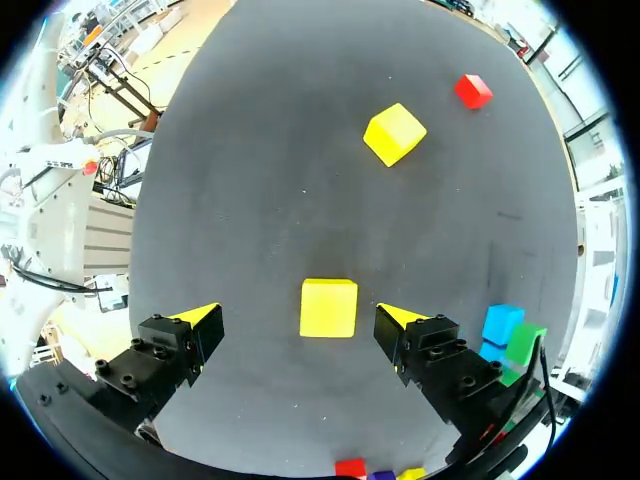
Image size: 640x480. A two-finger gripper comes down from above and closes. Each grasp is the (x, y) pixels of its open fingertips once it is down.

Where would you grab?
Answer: [[368, 116], [417, 164]]

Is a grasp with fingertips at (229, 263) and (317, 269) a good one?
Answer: No

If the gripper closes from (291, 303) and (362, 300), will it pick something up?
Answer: Yes

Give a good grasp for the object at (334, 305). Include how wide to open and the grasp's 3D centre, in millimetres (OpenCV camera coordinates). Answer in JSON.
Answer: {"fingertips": [[287, 301], [366, 302]], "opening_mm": 50, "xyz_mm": [13, 43, 126]}

